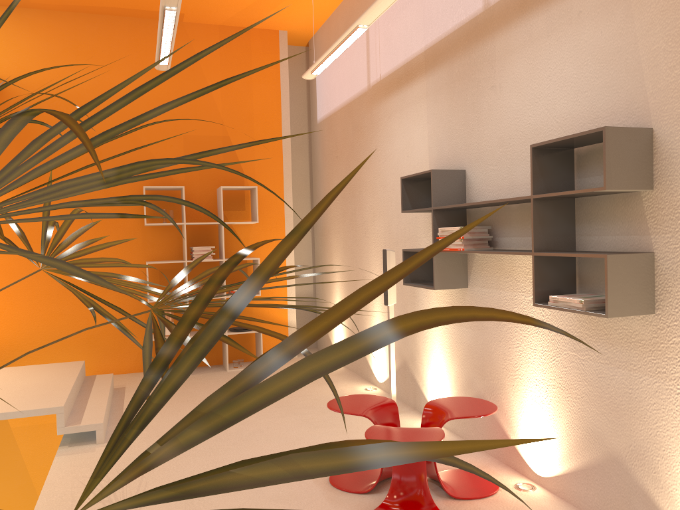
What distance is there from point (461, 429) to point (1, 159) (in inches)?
203

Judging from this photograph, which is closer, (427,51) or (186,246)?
(427,51)

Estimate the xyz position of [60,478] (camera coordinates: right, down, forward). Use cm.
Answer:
(-171, 136, 359)

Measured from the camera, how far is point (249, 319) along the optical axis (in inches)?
48.9

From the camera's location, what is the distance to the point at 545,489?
10.7ft

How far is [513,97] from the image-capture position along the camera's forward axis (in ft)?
11.1

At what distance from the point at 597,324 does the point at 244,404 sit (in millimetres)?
2562

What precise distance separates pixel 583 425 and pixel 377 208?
2.89 m

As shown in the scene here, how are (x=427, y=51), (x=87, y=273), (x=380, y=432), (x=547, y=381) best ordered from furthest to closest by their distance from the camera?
(x=427, y=51) > (x=547, y=381) > (x=380, y=432) > (x=87, y=273)

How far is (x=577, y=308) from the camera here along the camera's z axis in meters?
2.62

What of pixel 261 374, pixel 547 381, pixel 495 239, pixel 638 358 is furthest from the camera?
pixel 495 239

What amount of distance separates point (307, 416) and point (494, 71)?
291cm

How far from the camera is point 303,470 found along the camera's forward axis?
0.63 meters

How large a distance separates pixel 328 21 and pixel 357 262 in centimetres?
275

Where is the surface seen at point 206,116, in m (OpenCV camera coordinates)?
(-1.50, -1.56, 6.62)

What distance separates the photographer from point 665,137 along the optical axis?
2.43m

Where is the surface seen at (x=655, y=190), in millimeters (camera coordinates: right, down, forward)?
(1333, -271, 2486)

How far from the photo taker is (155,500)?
2.17 ft

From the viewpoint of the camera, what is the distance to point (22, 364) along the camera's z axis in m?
6.08

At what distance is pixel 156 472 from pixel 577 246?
279 cm

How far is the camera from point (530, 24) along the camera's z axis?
127 inches

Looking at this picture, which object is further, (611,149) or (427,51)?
(427,51)

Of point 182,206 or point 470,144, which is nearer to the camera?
point 470,144
